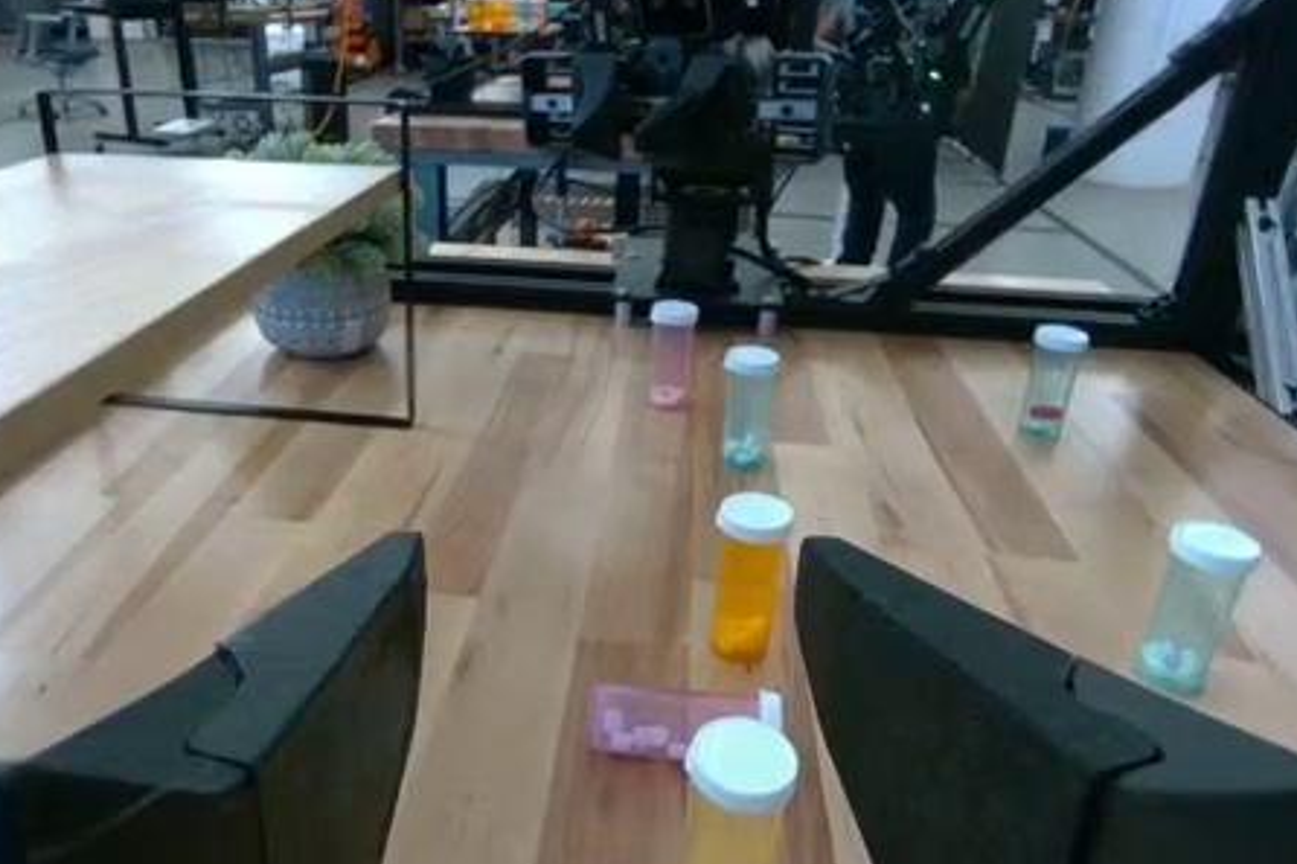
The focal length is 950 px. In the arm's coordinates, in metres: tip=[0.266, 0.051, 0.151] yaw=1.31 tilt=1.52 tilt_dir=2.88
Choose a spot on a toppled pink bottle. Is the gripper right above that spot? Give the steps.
Toppled pink bottle: pixel (649, 725)
Going straight down, the gripper lands: below the picture
Offset right in the picture: about 0.027 m
Offset up in the picture: about 0.165 m
Picture right, in the arm's axes = (cos(yaw), sin(yaw)) = (cos(1.31), sin(1.31)) = (0.258, 0.966)
Picture up, in the arm's axes = (-sin(yaw), cos(yaw)) = (-0.966, 0.258)
Move = offset right * picture right + offset up * picture up = 0.027 * (0.258, 0.966) + 0.165 * (-0.966, 0.258) = (-0.152, 0.069) m
New position = tip + move = (0.266, 0.051) + (-0.152, 0.069) = (0.114, 0.120) m
Length of the move = sqrt((-0.152)^2 + 0.069^2) = 0.167 m
Lined up (within 0.02 m)? 0.167 >= 0.02, so no
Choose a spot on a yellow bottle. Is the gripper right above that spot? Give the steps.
Yellow bottle: pixel (737, 821)
Going straight down, the gripper lands: below the picture
Offset right in the picture: about 0.038 m
Offset up in the picture: about 0.082 m
Picture right, in the arm's axes = (cos(yaw), sin(yaw)) = (cos(1.31), sin(1.31)) = (0.258, 0.966)
Picture up, in the arm's axes = (-sin(yaw), cos(yaw)) = (-0.966, 0.258)
Move = offset right * picture right + offset up * picture up = 0.038 * (0.258, 0.966) + 0.082 * (-0.966, 0.258) = (-0.069, 0.058) m
New position = tip + move = (0.266, 0.051) + (-0.069, 0.058) = (0.197, 0.109) m
Length of the move = sqrt((-0.069)^2 + 0.058^2) = 0.090 m
Lined up (within 0.02 m)? 0.090 >= 0.02, so no
